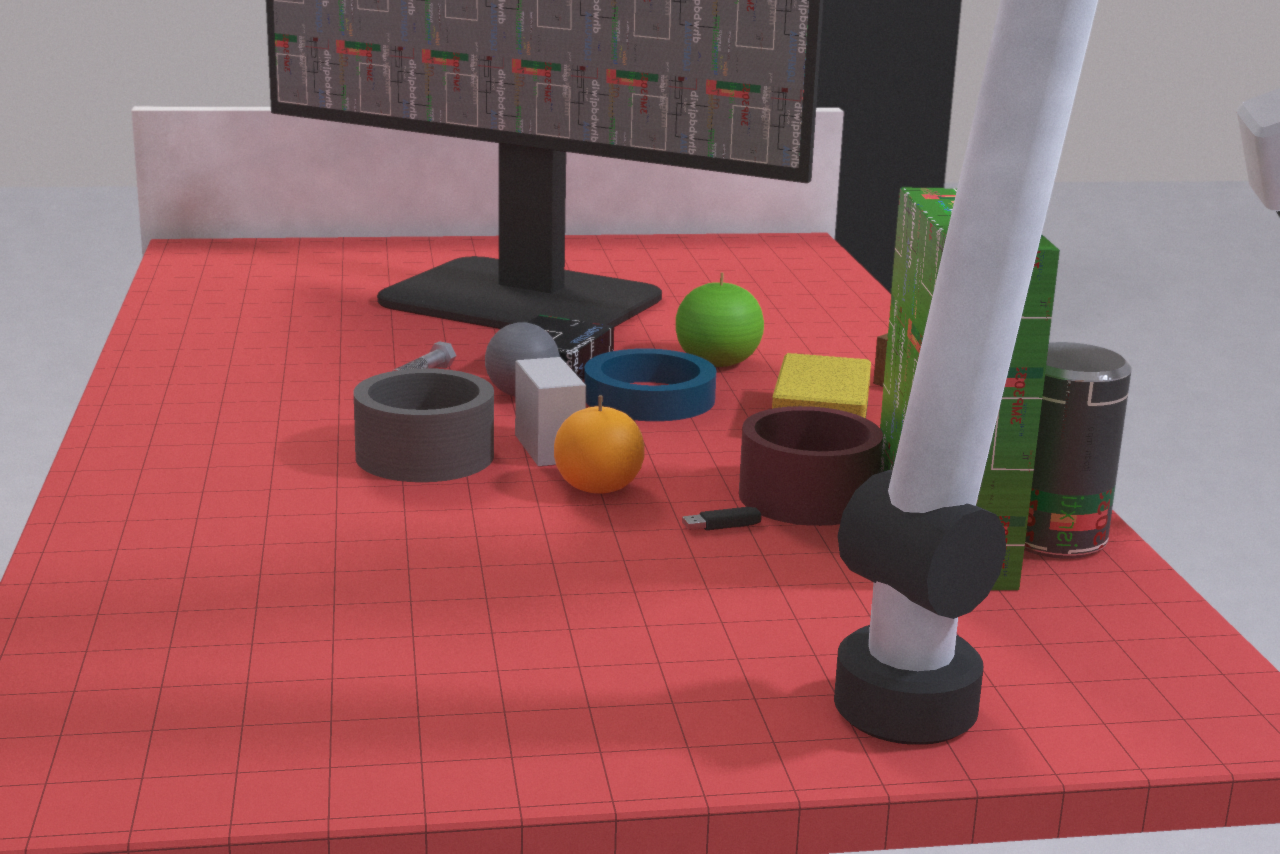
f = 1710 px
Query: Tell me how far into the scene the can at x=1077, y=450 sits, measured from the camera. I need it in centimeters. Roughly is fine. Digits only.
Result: 103
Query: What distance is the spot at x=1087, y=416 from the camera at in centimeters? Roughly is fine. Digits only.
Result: 102
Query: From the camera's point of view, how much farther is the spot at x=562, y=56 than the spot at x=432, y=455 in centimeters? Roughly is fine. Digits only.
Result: 31
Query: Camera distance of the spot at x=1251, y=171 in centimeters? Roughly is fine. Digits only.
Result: 99
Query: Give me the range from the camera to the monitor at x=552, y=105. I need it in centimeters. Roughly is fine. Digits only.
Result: 147
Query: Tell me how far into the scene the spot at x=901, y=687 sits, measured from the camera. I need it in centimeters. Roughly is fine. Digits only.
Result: 83
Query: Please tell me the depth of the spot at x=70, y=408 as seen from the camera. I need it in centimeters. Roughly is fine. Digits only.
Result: 366
